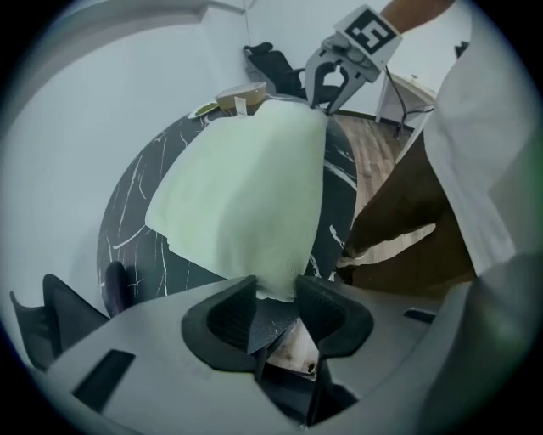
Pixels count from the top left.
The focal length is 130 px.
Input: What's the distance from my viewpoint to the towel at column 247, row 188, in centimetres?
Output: Its depth is about 13.2 cm.
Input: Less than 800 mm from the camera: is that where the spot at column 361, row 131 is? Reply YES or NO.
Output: NO
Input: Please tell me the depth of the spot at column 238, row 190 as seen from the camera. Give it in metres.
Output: It's about 0.134 m away.
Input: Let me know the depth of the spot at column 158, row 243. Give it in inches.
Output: Close to 6.3 in.
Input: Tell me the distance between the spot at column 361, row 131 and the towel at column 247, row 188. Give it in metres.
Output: That's roughly 1.831 m.
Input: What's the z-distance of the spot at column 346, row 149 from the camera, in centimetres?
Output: It's 17.7 cm away.
